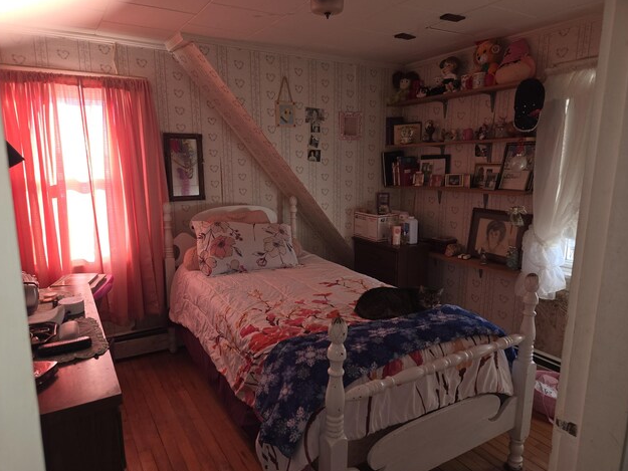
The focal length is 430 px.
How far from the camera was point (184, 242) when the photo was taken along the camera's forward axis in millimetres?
3346

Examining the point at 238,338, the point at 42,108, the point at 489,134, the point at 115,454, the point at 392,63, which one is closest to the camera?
the point at 115,454

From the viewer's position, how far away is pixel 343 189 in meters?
3.89

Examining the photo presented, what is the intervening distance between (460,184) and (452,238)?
1.55 ft

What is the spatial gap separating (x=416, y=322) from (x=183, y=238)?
2.03 metres

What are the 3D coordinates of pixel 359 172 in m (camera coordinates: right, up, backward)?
(0.41, 0.58, -3.95)

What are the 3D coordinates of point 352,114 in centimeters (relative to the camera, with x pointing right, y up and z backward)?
(33, 106, -381)

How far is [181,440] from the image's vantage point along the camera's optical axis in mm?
2303

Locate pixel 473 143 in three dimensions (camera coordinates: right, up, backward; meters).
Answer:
(1.21, 0.70, -3.29)

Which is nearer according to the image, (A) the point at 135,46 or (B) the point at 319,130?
(A) the point at 135,46

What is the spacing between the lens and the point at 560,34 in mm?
2774

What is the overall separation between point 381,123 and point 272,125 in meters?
1.13

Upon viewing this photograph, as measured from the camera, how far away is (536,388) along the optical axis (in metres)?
2.58

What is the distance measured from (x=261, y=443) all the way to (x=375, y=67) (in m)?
3.27

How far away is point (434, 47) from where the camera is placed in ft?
11.0

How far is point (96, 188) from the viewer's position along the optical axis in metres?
2.99

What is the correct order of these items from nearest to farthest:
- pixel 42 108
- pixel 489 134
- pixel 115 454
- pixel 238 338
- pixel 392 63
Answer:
pixel 115 454 < pixel 238 338 < pixel 42 108 < pixel 489 134 < pixel 392 63

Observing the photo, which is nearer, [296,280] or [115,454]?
[115,454]

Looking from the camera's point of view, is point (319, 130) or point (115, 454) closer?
point (115, 454)

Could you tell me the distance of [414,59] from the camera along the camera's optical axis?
3749 mm

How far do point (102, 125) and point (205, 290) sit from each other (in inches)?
53.3

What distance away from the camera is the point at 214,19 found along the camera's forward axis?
2634 mm

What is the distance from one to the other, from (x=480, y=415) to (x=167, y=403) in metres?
1.82
